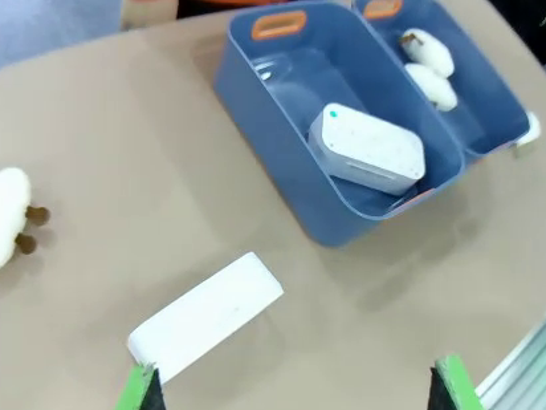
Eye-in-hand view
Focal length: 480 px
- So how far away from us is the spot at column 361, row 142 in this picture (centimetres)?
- 53.7 centimetres
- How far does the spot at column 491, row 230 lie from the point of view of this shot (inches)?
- 25.3 inches
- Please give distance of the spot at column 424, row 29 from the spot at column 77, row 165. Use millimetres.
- 575 millimetres
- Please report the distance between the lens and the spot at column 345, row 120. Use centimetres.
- 54.4 centimetres
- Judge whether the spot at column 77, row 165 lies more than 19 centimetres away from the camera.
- Yes
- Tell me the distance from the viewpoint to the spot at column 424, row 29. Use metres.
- 0.733 metres
